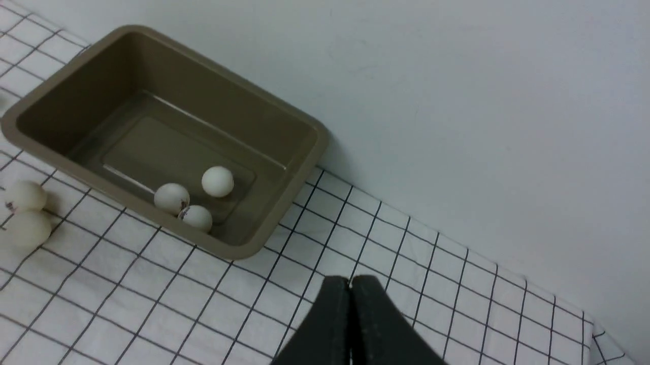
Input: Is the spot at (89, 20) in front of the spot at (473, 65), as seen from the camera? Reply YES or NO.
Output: NO.
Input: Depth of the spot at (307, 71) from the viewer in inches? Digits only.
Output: 21
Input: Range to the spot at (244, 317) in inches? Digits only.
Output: 21
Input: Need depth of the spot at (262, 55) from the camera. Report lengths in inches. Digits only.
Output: 22
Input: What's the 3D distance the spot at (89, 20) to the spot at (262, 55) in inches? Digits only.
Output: 11
